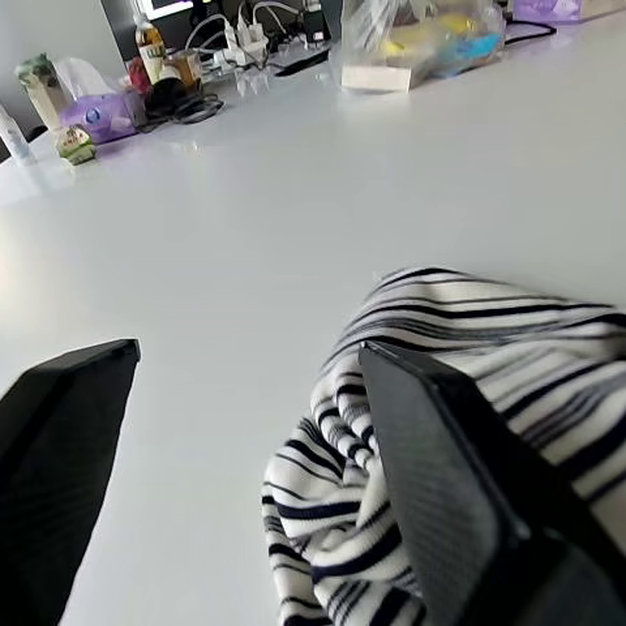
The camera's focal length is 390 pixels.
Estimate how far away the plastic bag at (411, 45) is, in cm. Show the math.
Real size ~ 20.0 cm
Opposite edges: (342, 45), (502, 45)
Apparent size = 502 - 342 = 160 px
Depth = focal length * real size / apparent size = 390 * 20.0 / 160 = 48.8 cm
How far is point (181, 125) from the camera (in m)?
0.65
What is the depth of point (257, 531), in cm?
12.4
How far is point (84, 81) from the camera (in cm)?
67.1
